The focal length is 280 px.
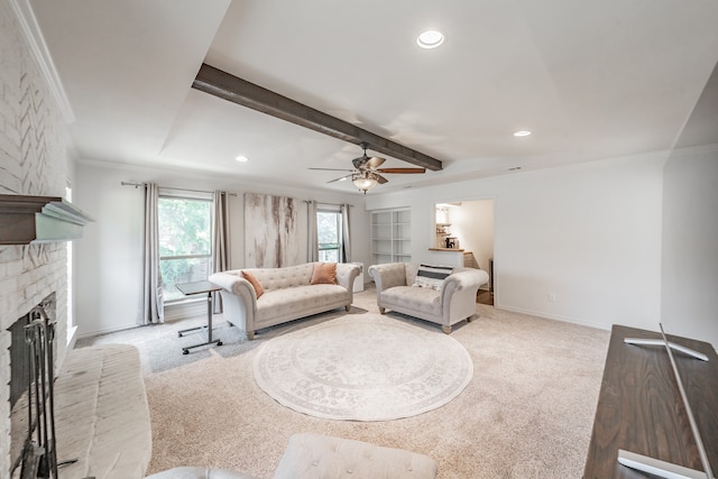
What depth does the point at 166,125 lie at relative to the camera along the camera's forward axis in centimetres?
249

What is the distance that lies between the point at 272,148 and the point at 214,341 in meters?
2.50

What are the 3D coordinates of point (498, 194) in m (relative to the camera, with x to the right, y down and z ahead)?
(2.43, -0.78, 4.78)

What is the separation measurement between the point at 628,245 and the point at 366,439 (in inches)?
163

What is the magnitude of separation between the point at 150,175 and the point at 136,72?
10.1 ft

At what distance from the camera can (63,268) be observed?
2.32m

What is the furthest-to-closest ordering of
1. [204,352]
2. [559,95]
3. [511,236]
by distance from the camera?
[511,236], [204,352], [559,95]

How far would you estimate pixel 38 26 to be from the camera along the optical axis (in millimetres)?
1286

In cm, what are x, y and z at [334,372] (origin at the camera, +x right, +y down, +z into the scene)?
(-24, 131, 269)

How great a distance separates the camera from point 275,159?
12.8 feet

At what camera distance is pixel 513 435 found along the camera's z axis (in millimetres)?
1870

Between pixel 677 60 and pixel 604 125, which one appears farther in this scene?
pixel 604 125

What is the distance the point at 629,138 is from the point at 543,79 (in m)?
1.95

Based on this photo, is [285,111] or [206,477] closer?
[206,477]

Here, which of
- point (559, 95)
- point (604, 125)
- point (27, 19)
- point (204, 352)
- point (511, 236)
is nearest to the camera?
point (27, 19)

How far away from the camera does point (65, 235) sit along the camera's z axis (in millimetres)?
1324

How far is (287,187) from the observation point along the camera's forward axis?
5.82 meters

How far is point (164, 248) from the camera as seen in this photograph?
4.37 m

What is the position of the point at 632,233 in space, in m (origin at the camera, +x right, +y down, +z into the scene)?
(3.57, -0.07, 3.60)

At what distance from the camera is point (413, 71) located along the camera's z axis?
187cm

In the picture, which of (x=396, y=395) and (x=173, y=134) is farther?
(x=173, y=134)

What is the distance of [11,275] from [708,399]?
2733 millimetres

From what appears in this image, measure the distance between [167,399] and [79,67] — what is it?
2.44m
